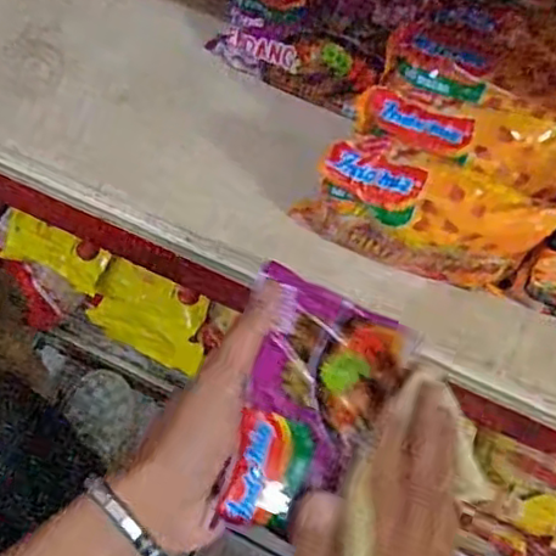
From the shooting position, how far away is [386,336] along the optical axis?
16.41 inches

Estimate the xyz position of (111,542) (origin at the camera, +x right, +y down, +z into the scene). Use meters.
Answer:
(-0.081, 0.129, 0.353)

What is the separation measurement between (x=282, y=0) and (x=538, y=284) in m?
0.25

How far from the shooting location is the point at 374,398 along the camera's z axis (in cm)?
40.1

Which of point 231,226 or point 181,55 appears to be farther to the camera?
point 181,55

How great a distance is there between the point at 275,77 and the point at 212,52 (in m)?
0.06

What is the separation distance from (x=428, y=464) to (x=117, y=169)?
0.941 feet

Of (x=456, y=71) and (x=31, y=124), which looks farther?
(x=31, y=124)

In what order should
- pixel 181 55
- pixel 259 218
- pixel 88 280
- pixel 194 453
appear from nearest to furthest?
pixel 194 453
pixel 259 218
pixel 181 55
pixel 88 280

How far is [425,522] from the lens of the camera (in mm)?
386

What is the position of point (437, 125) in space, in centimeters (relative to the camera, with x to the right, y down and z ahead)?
(9.2, -8.9, 45.3)

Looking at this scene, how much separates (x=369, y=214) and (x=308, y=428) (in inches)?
5.25

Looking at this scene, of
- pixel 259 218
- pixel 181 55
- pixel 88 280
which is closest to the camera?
pixel 259 218

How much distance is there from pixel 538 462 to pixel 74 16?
0.61 m

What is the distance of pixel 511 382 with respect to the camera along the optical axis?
0.48m

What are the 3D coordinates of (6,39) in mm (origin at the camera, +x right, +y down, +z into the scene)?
(-210, -186, 554)

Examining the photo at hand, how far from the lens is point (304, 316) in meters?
0.40

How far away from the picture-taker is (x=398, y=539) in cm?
37.2

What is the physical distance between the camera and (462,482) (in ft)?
1.47

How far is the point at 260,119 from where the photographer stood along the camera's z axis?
55.6 cm

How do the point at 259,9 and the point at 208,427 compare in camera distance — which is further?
the point at 259,9

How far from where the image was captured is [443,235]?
17.09 inches

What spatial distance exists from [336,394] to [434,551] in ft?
0.31
